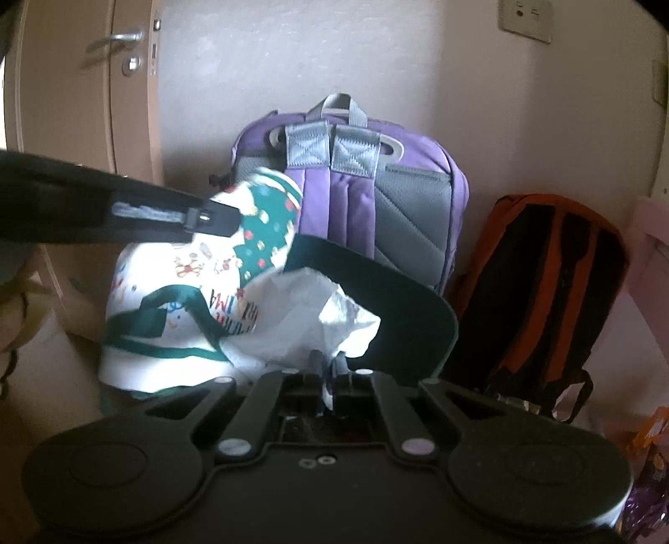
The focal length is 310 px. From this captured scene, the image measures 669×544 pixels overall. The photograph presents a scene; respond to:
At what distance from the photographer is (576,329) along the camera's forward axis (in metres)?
0.38

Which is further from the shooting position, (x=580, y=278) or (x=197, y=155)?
(x=197, y=155)

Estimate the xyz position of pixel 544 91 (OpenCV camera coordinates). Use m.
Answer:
(0.333, -0.298, 0.325)

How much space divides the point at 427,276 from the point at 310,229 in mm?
157

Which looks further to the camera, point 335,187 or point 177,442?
point 335,187

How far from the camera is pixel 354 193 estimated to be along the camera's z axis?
32.5 centimetres

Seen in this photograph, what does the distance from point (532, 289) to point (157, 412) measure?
0.48 metres

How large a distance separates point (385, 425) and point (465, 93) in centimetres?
50.2

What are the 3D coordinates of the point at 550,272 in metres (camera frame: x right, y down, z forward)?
(0.332, -0.018, 0.383)

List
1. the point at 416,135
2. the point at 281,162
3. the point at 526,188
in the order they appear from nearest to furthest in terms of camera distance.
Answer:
the point at 416,135, the point at 281,162, the point at 526,188

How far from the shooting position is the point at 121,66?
1.423 feet

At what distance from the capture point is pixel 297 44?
435 mm

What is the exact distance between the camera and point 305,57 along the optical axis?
1.457 ft

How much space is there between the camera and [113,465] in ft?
0.14

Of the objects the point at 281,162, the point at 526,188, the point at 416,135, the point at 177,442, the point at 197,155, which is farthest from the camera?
the point at 197,155

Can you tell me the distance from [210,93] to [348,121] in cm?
43.0

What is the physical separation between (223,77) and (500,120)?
528mm

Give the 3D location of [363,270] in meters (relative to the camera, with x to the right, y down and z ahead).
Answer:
(0.034, -0.014, 0.316)

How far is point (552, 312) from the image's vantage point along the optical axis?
389 millimetres

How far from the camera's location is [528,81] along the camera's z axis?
330 millimetres

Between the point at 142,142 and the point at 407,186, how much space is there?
0.57m

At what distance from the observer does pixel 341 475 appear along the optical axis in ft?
0.16

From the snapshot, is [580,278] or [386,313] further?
[580,278]
